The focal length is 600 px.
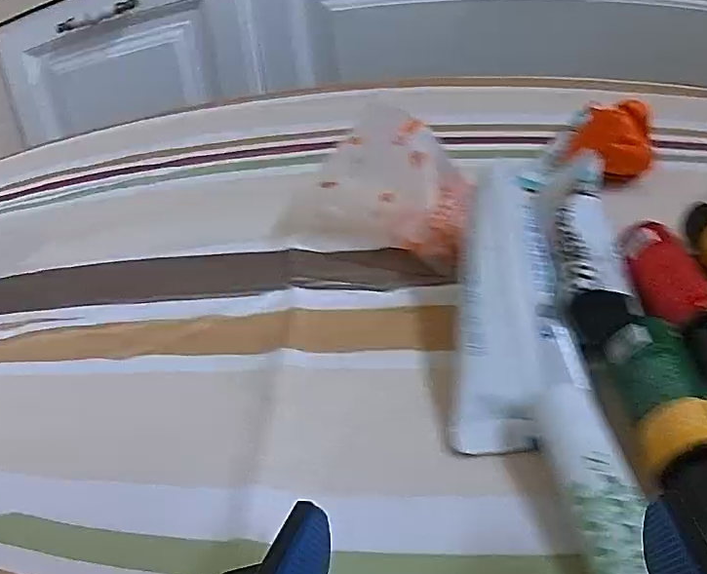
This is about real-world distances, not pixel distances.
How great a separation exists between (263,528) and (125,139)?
14.93 inches

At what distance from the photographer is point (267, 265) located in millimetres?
256

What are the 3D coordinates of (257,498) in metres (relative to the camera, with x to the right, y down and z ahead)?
(-0.029, 0.059, 0.161)

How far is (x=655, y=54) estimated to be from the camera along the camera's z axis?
2.121ft

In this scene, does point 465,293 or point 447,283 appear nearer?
point 465,293

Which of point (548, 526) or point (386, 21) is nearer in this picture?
point (548, 526)

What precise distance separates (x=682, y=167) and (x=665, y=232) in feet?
0.387

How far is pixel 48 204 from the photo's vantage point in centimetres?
37.4

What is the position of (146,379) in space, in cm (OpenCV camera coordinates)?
(-7.7, 3.2, 21.0)

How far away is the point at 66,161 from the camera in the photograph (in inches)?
17.21

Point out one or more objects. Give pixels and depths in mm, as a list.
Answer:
- long white tube (598,516): 126 mm

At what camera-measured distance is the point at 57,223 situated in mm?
343

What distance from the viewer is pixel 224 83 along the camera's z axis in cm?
73.2

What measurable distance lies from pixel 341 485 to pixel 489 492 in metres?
0.041

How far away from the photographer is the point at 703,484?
12.0 cm

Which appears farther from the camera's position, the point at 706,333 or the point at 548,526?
the point at 706,333

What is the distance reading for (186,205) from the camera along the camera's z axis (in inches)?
12.61

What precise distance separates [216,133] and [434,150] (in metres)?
0.217
